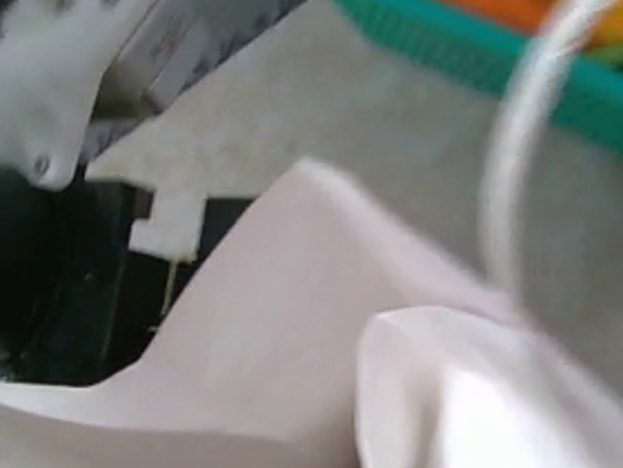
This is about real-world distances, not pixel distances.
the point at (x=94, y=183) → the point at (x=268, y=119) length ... 36.5 cm
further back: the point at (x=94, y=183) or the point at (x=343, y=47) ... the point at (x=343, y=47)
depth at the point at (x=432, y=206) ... 51.6 cm
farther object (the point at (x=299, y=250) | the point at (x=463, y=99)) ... the point at (x=463, y=99)
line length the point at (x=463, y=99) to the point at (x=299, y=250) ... 39.5 cm
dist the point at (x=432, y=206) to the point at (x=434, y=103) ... 8.0 cm
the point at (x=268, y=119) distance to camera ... 60.3 cm
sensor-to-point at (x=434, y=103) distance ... 56.0 cm
